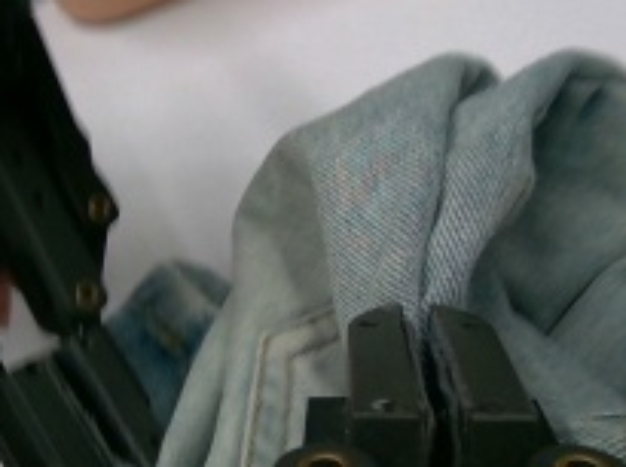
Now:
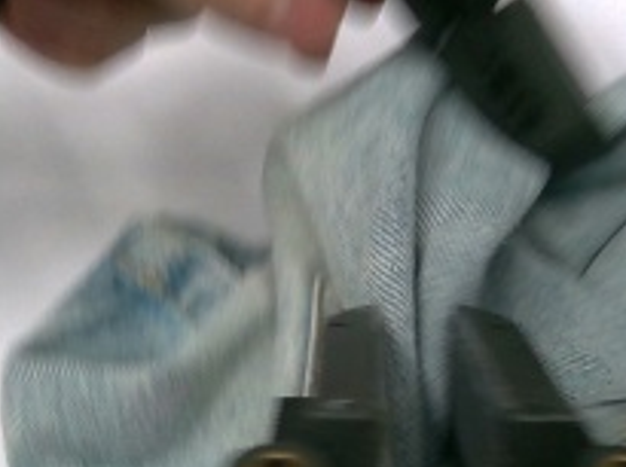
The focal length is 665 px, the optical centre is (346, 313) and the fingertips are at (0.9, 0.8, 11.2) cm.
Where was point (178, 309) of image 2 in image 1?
[185, 364]
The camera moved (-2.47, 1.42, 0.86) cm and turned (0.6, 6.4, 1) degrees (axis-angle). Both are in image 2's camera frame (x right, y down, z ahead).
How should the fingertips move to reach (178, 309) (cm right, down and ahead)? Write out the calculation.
In image 1: (185, 364)
Lens distortion: small
Corrected for the turn = (185, 364) rotated by (-0.6, -6.4, -1) degrees = (105, 376)
Parallax in x = 105 - 178 = -73 px
Pixels from centre = 105 - 346 = -241 px
Depth = (focal length · move right - pixels from centre · move ahead) / parallax = (665 · (-2.47) - (-241) · 0.86) / (-73) = (-1642.55 - (-207.26)) / (-73) = -1435.29 / (-73) = 19.7 cm
Right of the camera = (x - centre x) · depth / focal length = (178 - 346) · 19.7 / 665 = -5.0 cm
Down from the camera = (y - centre y) · depth / focal length = (309 - 313) · 19.7 / 665 = -0.1 cm
Offset = (right, down, depth) - fingertips = (-5.0, -0.1, 19.7) - (0.9, 0.8, 11.2) = (-5.9, -0.9, 8.5) cm
Between the fingers? no
